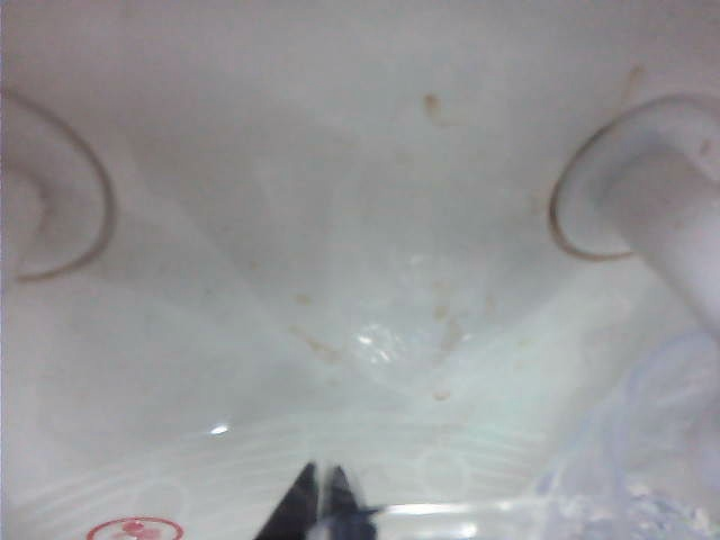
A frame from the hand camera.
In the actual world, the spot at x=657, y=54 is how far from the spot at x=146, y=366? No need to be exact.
10 centimeters
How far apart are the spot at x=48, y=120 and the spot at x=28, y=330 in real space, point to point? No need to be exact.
4 centimeters
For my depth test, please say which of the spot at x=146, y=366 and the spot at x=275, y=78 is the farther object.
the spot at x=146, y=366
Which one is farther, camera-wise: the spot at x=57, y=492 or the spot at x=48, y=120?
the spot at x=57, y=492
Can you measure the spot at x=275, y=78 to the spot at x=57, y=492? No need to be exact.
11 centimeters
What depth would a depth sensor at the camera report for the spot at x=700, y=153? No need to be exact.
9 centimeters
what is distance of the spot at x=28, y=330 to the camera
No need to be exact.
9 centimeters
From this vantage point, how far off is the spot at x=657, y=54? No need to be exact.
7 centimeters
